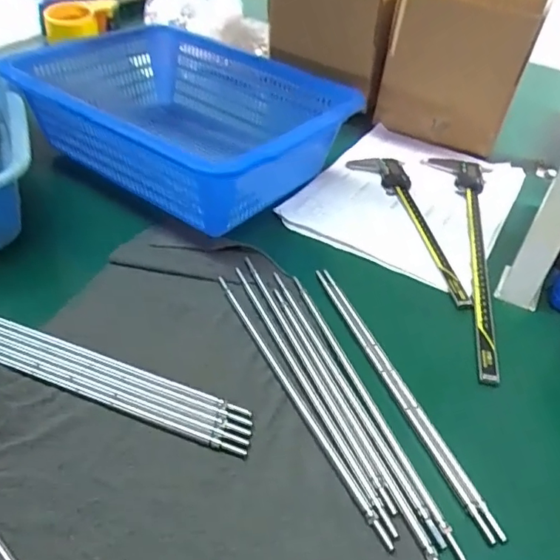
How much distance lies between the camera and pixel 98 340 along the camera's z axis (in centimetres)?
42.2

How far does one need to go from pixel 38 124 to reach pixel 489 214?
0.517 metres

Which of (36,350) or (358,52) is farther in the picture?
(358,52)

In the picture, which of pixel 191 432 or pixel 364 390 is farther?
pixel 364 390

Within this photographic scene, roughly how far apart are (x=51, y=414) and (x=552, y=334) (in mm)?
440

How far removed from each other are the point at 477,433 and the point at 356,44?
2.227 feet

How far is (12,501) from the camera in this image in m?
0.334

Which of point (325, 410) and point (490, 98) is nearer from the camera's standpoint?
point (325, 410)

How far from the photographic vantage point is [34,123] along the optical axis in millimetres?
568

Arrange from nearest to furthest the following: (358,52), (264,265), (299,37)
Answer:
(264,265)
(299,37)
(358,52)

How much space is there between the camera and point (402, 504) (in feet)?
1.176

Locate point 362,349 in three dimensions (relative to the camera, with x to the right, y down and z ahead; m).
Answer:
(0.069, 0.058, 0.446)

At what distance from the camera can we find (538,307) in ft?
1.737

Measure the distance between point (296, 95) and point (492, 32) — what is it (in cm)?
24.5

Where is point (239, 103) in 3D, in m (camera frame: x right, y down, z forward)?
(-0.050, -0.217, 0.662)

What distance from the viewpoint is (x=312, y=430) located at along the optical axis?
39.2 cm

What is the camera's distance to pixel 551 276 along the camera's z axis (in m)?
0.521

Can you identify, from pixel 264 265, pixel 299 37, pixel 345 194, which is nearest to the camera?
pixel 264 265

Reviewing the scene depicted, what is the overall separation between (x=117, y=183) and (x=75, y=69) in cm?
13.5

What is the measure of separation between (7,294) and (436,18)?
0.549 metres

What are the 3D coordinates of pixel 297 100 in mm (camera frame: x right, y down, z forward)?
(20, -210, 631)

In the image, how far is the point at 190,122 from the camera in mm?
693

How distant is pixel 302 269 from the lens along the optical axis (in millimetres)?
532
